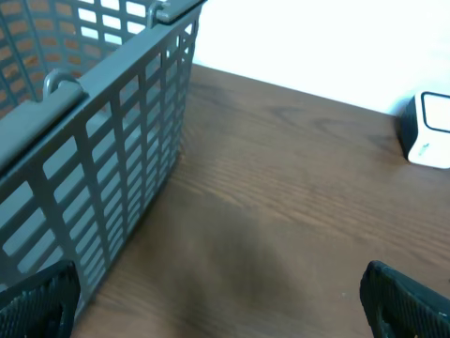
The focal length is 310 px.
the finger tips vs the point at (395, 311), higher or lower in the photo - higher
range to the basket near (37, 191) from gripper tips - 10.8 cm
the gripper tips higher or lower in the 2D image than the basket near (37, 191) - lower
